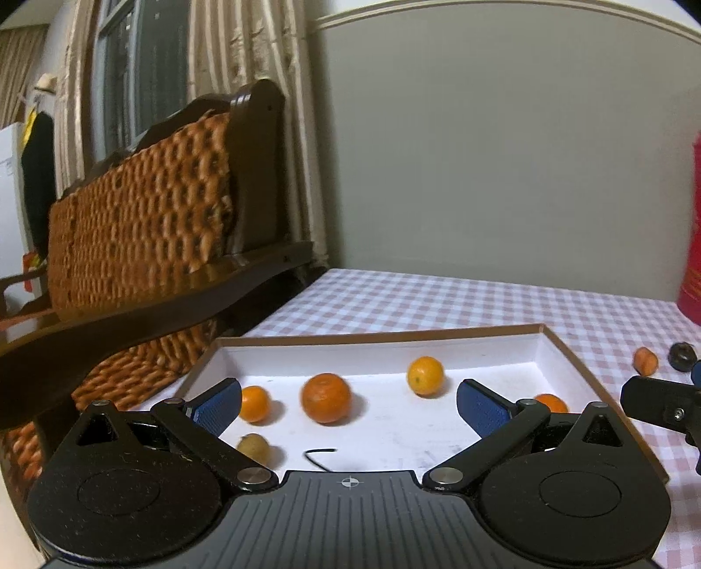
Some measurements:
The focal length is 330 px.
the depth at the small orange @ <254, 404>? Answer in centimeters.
About 24.9 centimeters
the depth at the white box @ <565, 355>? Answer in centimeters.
About 24.2 centimeters
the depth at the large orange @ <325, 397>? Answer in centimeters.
About 24.2 centimeters
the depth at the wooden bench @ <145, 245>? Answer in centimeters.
About 63.5 centimeters
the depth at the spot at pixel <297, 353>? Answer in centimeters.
About 30.7 centimeters
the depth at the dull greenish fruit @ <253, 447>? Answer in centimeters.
About 20.8 centimeters
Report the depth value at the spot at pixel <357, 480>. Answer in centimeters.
About 6.0 centimeters
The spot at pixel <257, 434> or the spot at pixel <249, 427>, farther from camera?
The spot at pixel <249, 427>
